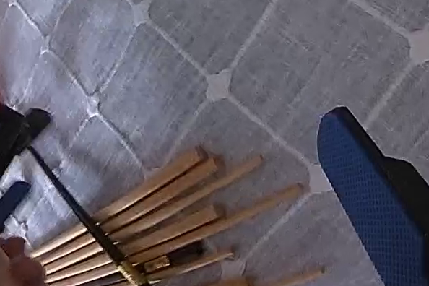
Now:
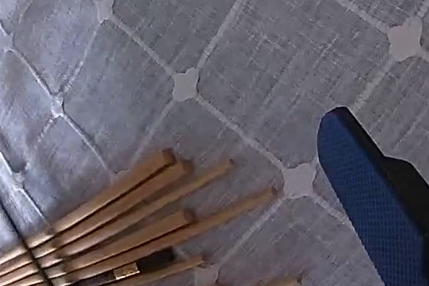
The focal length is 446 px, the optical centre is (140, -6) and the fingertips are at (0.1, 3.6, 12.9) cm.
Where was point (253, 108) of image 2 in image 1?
[282, 108]
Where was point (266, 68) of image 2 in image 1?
[296, 70]
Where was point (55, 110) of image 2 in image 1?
[91, 109]
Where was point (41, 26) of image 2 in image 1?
[77, 29]
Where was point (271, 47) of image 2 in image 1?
[301, 50]
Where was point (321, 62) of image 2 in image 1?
[347, 64]
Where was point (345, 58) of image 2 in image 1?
[369, 60]
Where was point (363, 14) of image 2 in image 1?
[386, 19]
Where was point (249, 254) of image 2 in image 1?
[274, 247]
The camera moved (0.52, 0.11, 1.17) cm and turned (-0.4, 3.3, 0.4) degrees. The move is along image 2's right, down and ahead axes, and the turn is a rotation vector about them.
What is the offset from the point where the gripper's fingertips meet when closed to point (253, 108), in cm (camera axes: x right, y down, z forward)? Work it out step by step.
Match in image 1: (282, 108)
Lens distortion: too large to triangulate
Estimated depth ≈ 18.0 cm
Right of the camera ≈ 4.8 cm
Down from the camera ≈ 4.9 cm
From the fingertips = (right, down, depth) - fingertips = (4.8, 4.9, 18.0) - (0.1, 3.6, 12.9) = (4.7, 1.3, 5.1) cm
Between the fingers? no
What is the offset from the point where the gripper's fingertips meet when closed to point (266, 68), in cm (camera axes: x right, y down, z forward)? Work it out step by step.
Match in image 1: (296, 70)
Lens distortion: too large to triangulate
Estimated depth ≈ 17.9 cm
Right of the camera ≈ 5.3 cm
Down from the camera ≈ 3.1 cm
From the fingertips = (right, down, depth) - fingertips = (5.3, 3.1, 17.9) - (0.1, 3.6, 12.9) = (5.2, -0.5, 5.0) cm
Between the fingers? no
